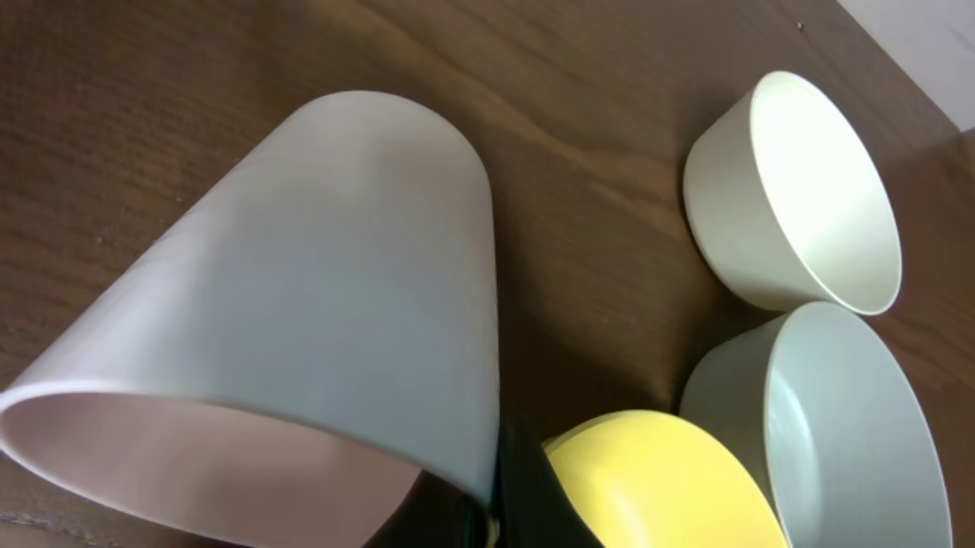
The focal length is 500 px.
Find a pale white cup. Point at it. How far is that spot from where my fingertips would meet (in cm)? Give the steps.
Where the fingertips would meet: at (481, 453), depth ≈ 9.5 cm
Pale white cup: at (817, 203), depth ≈ 27.1 cm
Forward = object depth − fingertip depth = 27.1 − 9.5 = 17.6 cm
Right of the fingertips ≈ 18.5 cm
Down from the fingertips ≈ -7.3 cm
Total distance = √(forward² + right² + down²) = √(17.6² + 18.5² + (-7.3)²) = 26.6 cm
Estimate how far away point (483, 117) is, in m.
0.19
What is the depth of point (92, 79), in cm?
12.6
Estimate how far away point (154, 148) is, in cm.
12.9
